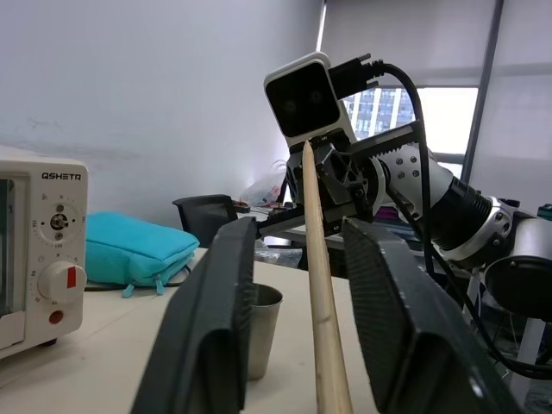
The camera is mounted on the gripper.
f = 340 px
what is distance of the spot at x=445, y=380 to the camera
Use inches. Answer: about 2.6 in
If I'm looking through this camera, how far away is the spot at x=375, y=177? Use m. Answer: about 0.234 m
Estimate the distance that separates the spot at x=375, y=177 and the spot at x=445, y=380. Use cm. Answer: about 18.0 cm
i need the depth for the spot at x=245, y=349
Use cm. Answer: about 7.2 cm
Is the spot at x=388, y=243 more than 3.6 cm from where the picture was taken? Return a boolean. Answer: true
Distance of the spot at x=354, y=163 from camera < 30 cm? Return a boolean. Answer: true
